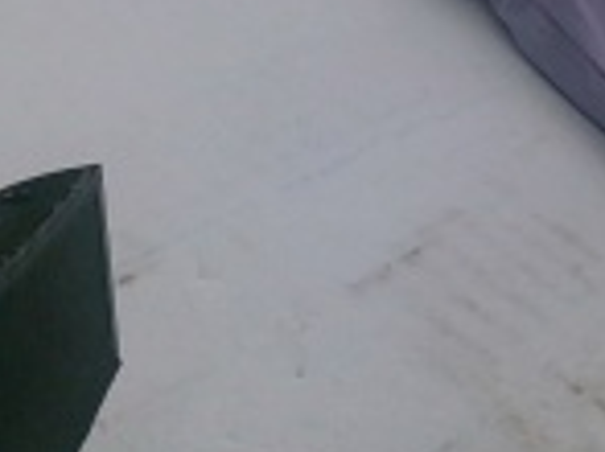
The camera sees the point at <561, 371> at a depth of 21.8 centimeters.
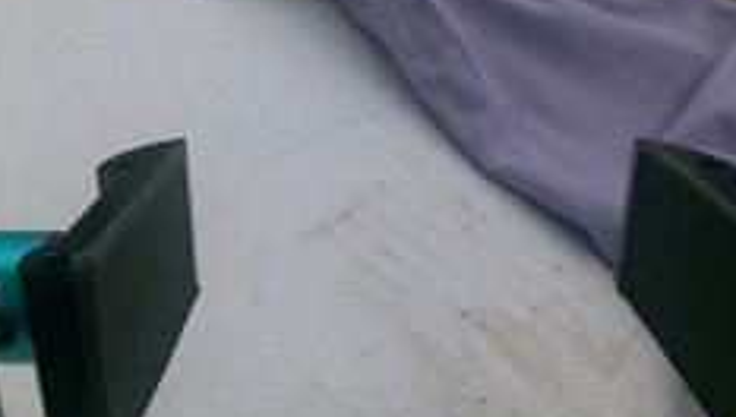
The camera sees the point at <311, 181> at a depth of 25.8 centimeters.
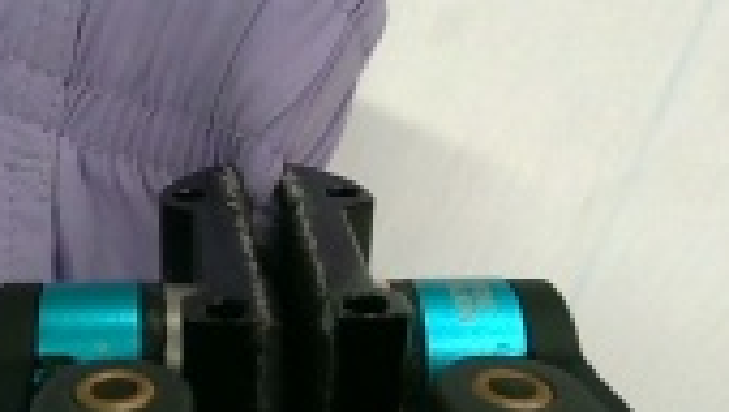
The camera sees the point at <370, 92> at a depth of 16.3 centimeters.
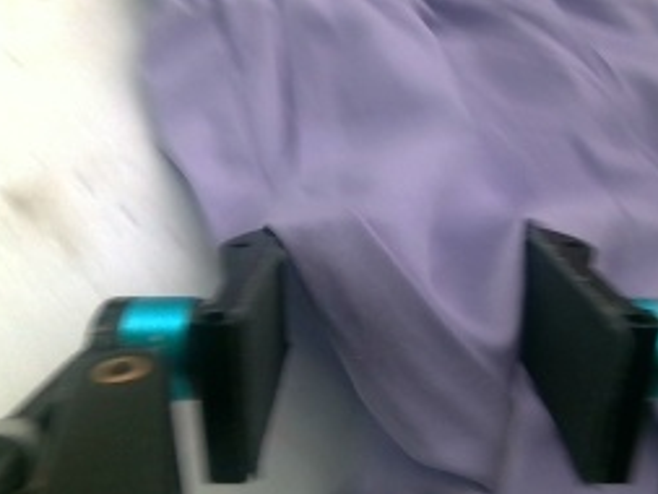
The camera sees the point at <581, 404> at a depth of 8.2 centimeters.
